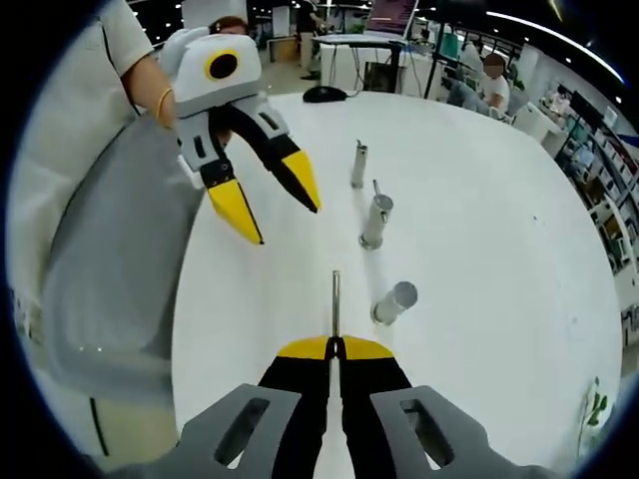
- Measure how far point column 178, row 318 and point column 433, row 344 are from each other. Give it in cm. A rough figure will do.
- 27 cm
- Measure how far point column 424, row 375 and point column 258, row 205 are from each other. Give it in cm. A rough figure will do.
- 27 cm
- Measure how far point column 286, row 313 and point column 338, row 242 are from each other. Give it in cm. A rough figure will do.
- 9 cm
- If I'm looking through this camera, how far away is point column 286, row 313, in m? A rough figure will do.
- 0.19 m
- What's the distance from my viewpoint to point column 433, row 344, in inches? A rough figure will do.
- 7 in
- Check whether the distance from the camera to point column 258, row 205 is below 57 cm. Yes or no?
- Yes
